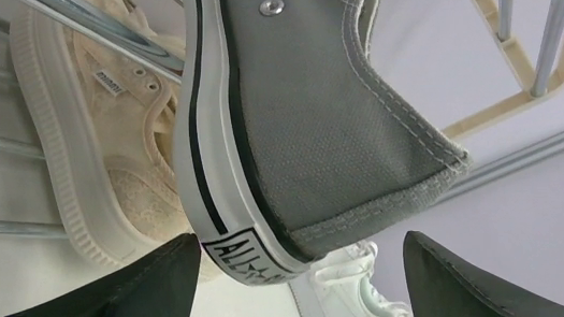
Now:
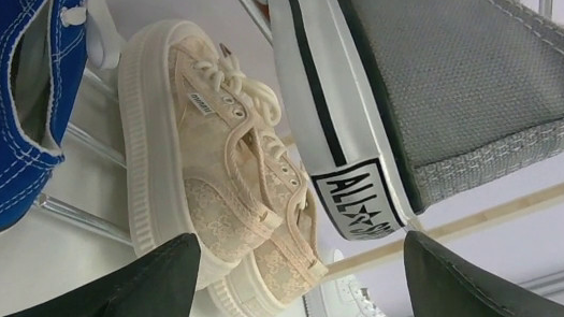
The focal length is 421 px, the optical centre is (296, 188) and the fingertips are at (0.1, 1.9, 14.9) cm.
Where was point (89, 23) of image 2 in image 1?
out of view
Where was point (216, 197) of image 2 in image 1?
[143, 186]
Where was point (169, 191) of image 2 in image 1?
[94, 185]
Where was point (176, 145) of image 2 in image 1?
[92, 134]
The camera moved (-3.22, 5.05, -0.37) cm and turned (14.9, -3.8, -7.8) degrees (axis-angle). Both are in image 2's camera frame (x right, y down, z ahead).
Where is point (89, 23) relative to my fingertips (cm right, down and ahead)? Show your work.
Match in image 1: out of view, so can't triangulate
Depth ≈ 23.4 cm
Right of the camera ≈ -11.6 cm
Down from the camera ≈ -9.3 cm
From the fingertips = (right, down, depth) - fingertips = (-11.6, -9.3, 23.4) - (0.1, 1.9, 14.9) = (-11.7, -11.2, 8.5) cm
If I closed now, would that point be between the fingertips? no
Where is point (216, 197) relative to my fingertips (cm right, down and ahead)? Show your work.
Match in image 1: (143, 186)
Lens distortion: small
Corrected for the turn = (143, 186) rotated by (-14.9, 3.8, 7.8) degrees = (165, 277)
Disparity in y = 277 - 197 = 80 px
Pixels from centre = 277 - 188 = 89 px
Depth = (focal length · move down - pixels from centre · move ahead) / disparity = (421 · 5.05 - 89 · (-0.37)) / 80 = (2126.05 - (-32.93)) / 80 = 2158.98 / 80 = 27.0 cm
Right of the camera = (x - centre x) · depth / focal length = (216 - 296) · 27.0 / 421 = -5.1 cm
Down from the camera = (y - centre y) · depth / focal length = (197 - 188) · 27.0 / 421 = 0.6 cm
From the fingertips = (right, down, depth) - fingertips = (-5.1, 0.6, 27.0) - (0.1, 1.9, 14.9) = (-5.2, -1.3, 12.1) cm
If I closed now, would that point be between the fingertips? no
